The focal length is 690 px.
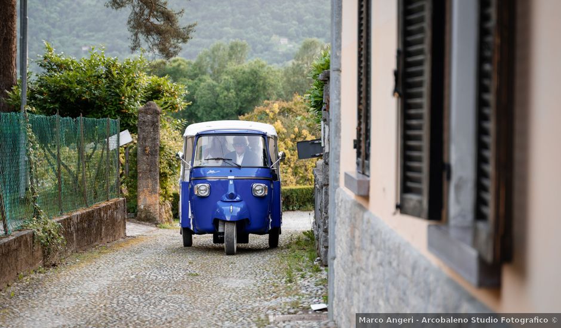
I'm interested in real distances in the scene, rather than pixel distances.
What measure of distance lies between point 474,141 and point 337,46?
4.89 m

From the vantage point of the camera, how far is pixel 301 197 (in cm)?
2884

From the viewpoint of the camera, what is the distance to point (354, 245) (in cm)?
527

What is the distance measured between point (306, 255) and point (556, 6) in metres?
9.70

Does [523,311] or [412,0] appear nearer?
[523,311]

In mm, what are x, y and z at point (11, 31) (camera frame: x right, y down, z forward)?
(-6259, -3084, 15930)

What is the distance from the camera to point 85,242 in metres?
12.1

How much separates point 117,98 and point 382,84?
15.6 metres

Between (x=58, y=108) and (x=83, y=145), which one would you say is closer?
(x=83, y=145)

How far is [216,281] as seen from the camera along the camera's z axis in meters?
9.27

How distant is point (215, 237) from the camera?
1291cm

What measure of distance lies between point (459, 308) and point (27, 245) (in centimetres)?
790

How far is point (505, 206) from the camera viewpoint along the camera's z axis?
2.06 m

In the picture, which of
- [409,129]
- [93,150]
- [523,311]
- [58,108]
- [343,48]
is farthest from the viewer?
[58,108]

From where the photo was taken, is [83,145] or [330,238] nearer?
[330,238]

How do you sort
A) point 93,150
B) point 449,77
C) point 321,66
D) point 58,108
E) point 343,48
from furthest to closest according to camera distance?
1. point 58,108
2. point 93,150
3. point 321,66
4. point 343,48
5. point 449,77

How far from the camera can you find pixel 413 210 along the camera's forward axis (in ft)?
9.71

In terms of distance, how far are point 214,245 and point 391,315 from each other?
404 inches

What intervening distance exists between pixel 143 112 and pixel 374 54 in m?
14.4

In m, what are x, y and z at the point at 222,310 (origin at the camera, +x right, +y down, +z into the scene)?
(-0.64, 1.61, 7.54)

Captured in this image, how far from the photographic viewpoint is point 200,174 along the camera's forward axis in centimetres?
1222

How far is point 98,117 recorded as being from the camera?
18.8 m

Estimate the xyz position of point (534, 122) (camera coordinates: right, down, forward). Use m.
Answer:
(0.73, -0.12, 1.97)
